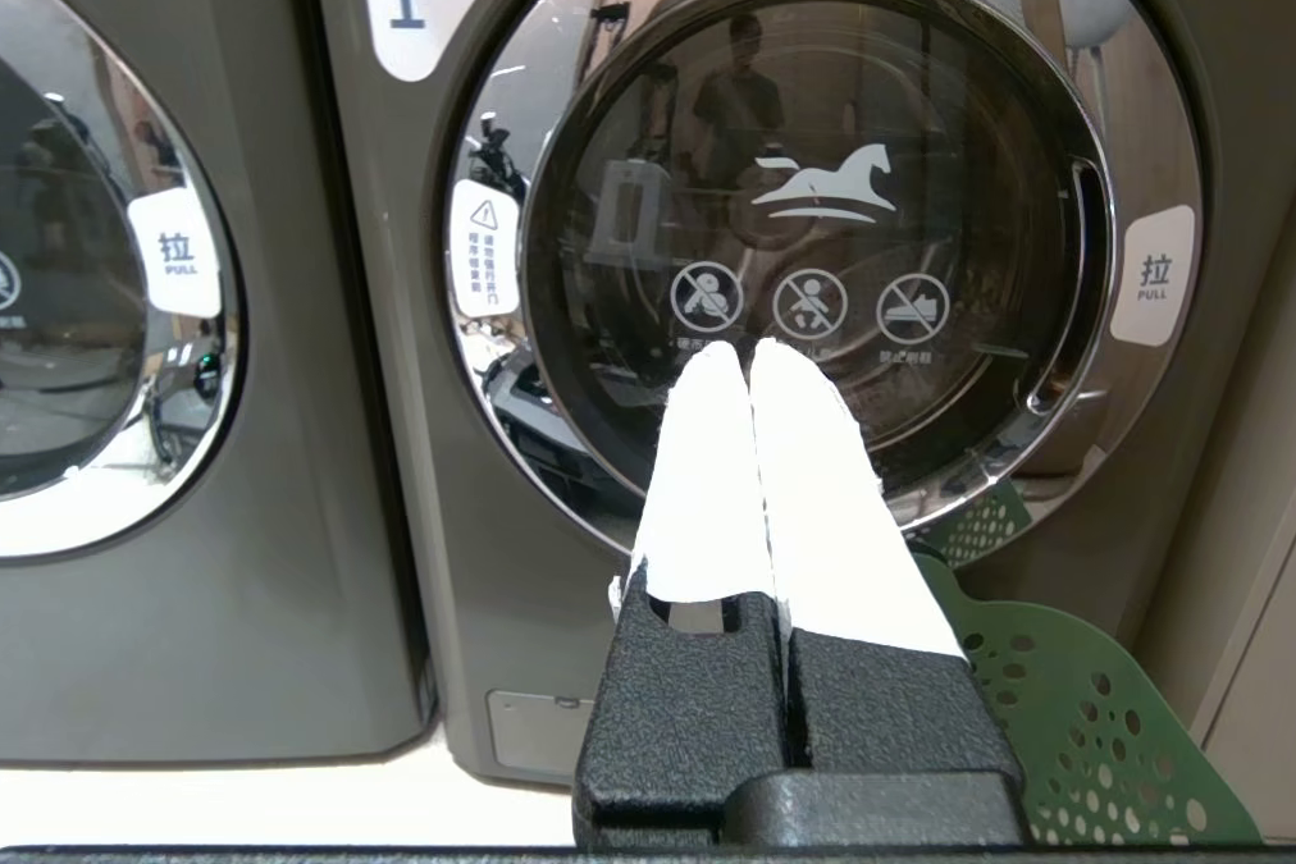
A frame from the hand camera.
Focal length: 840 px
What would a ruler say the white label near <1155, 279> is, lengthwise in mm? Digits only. 95
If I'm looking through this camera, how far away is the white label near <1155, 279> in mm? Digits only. 582
